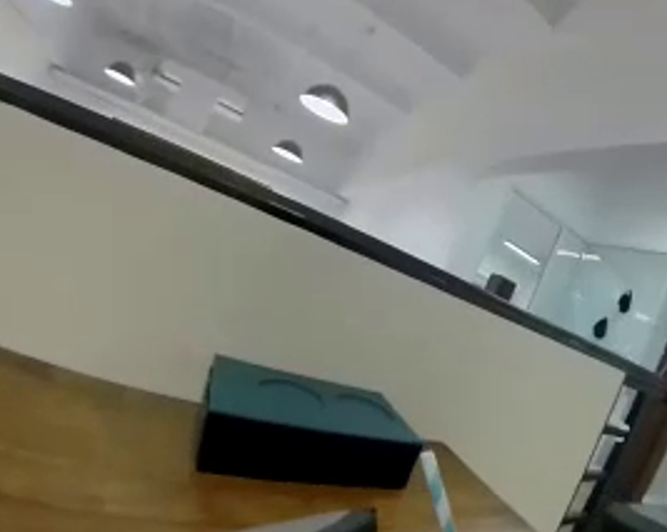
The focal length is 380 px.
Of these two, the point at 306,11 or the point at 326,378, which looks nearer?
the point at 326,378

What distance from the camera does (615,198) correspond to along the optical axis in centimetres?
343.4

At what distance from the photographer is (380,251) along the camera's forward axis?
55.6 cm

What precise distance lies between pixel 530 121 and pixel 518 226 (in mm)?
1525

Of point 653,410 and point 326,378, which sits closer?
point 326,378

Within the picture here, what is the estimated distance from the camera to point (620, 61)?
1918 mm

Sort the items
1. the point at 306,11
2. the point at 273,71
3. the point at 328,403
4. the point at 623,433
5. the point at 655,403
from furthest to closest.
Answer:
the point at 273,71 → the point at 306,11 → the point at 655,403 → the point at 623,433 → the point at 328,403

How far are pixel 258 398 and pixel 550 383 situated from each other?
0.60 m

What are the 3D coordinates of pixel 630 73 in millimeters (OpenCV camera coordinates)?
(1709, -1346, 1798)

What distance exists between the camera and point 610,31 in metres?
2.12

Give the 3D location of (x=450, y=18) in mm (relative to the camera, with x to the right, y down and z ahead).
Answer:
(954, -2538, 3478)

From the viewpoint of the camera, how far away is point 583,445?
2.391 feet

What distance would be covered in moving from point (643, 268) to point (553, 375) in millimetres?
3784

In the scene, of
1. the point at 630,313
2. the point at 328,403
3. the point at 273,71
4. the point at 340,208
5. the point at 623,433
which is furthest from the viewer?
the point at 340,208

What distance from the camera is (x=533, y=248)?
12.956 ft

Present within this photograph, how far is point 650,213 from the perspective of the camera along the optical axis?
314.3 cm

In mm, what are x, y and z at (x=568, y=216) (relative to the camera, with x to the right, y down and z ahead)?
(2737, -710, 3968)

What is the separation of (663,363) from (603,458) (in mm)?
485

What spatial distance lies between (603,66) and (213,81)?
18.068 ft

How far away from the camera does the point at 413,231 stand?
14.210 ft

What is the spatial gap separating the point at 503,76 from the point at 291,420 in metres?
3.96

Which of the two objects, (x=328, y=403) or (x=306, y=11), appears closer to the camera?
(x=328, y=403)

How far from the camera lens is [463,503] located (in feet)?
1.32
